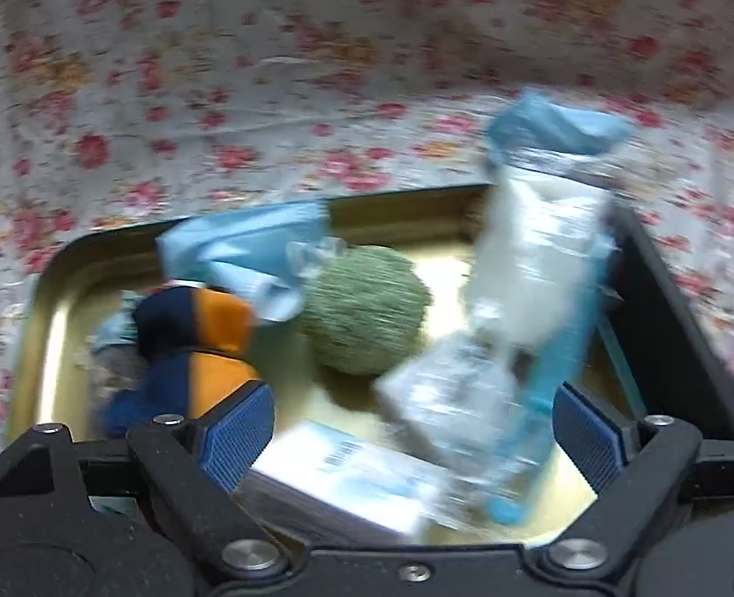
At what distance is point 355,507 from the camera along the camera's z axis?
188 millimetres

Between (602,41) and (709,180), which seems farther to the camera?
(602,41)

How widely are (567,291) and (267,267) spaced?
13.7 centimetres

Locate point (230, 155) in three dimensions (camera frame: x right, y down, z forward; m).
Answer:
(-0.102, -0.103, 0.391)

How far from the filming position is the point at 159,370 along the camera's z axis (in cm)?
21.0

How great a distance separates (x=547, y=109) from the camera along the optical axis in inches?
12.56

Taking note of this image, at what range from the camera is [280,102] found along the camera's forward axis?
1.321 ft

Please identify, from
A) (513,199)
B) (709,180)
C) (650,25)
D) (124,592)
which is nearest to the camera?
(124,592)

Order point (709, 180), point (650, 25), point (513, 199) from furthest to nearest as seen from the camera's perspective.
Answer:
point (650, 25) > point (709, 180) > point (513, 199)

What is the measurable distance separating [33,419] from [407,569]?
0.269 meters

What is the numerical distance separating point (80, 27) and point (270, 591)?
40.8 centimetres

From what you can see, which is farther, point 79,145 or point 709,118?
point 709,118

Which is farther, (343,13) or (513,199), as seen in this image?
(343,13)

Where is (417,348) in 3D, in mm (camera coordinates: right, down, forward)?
(23, 23, 256)

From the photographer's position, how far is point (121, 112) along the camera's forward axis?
360mm

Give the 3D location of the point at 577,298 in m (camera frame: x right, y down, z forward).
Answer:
(0.085, 0.001, 0.215)

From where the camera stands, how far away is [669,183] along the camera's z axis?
34.8 centimetres

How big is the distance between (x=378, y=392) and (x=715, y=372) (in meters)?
0.147

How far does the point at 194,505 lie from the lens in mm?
72

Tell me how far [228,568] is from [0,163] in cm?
39.3

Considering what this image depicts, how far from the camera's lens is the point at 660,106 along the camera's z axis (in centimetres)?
40.8

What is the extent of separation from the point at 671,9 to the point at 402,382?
38.6 cm

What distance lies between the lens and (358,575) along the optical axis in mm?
60
